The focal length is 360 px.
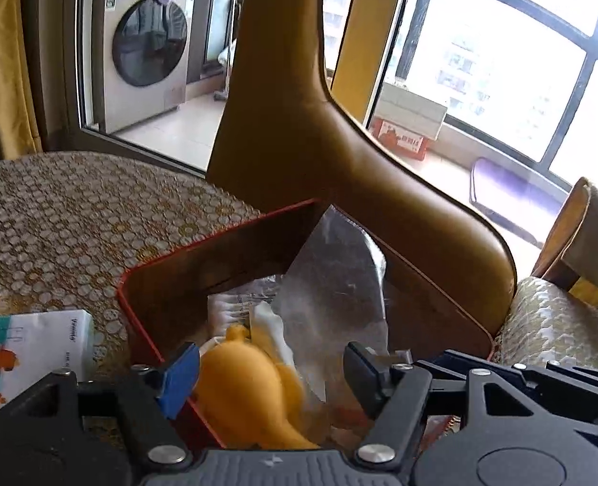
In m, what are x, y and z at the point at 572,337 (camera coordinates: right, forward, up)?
(0.410, 0.397, -0.131)

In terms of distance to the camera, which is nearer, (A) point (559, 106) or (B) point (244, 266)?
(B) point (244, 266)

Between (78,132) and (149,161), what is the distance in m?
0.426

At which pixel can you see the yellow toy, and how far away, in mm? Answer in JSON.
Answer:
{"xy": [246, 385], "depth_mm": 145}

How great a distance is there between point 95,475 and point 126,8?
167.5 cm

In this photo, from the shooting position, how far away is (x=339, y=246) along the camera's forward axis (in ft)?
0.698

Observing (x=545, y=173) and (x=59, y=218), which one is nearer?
(x=59, y=218)

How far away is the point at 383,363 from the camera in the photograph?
0.113 metres

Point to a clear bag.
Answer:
(338, 280)

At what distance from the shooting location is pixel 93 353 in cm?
20.3

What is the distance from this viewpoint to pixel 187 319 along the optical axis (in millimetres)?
231

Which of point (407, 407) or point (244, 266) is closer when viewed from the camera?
point (407, 407)

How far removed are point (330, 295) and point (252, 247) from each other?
74 millimetres

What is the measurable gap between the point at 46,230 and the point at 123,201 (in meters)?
0.085

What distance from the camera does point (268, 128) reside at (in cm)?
58.5

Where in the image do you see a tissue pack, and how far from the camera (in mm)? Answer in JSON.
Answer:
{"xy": [32, 351], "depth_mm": 167}

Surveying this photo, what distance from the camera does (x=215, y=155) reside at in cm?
65.9

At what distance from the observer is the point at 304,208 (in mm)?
269

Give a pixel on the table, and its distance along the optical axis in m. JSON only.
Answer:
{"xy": [51, 213], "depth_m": 0.292}

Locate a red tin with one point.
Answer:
[141, 322]

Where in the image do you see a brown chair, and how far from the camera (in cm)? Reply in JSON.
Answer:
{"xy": [361, 194], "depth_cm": 55.6}

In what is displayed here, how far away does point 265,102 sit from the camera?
0.571 meters

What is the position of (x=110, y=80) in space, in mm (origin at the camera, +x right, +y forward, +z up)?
(-817, 1299, 738)
